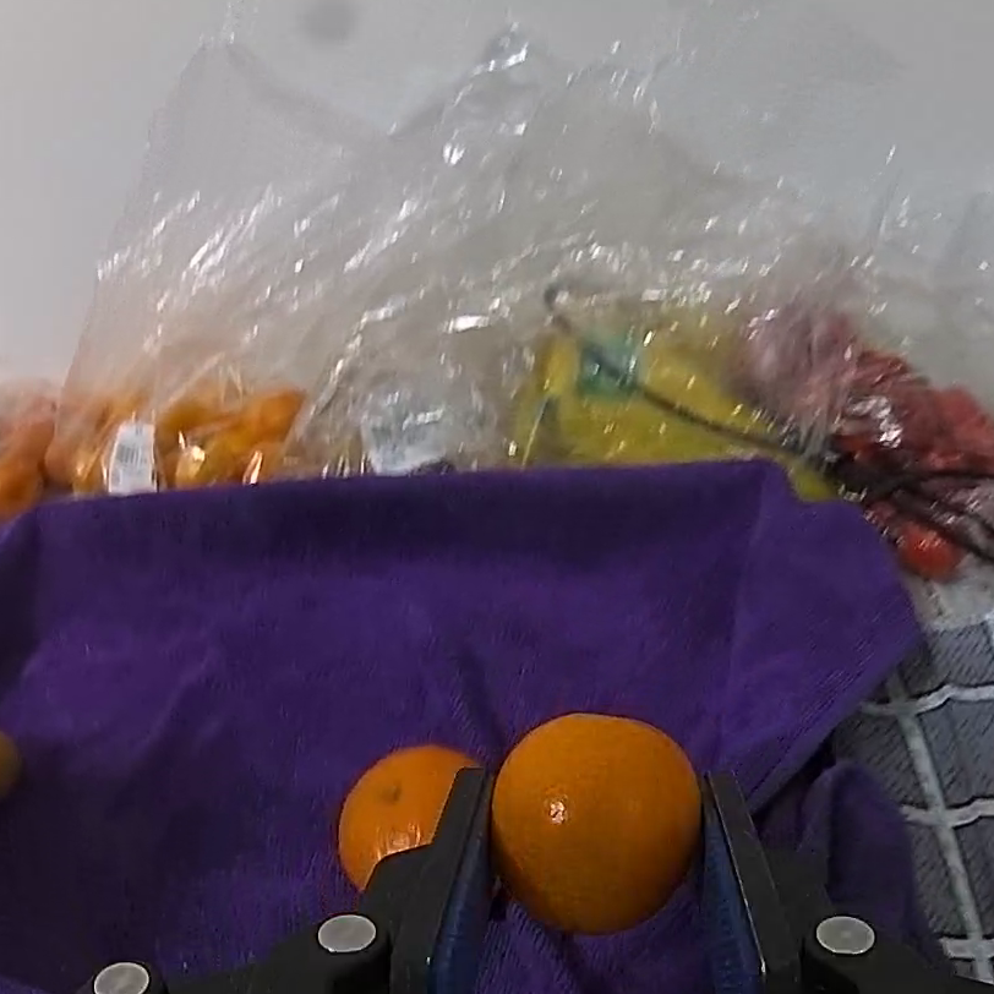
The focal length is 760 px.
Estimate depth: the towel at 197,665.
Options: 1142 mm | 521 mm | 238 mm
238 mm
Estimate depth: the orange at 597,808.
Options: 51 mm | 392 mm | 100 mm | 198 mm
100 mm
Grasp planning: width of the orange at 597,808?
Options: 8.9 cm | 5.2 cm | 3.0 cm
3.0 cm
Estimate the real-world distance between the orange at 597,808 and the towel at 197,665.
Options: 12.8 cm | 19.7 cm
19.7 cm
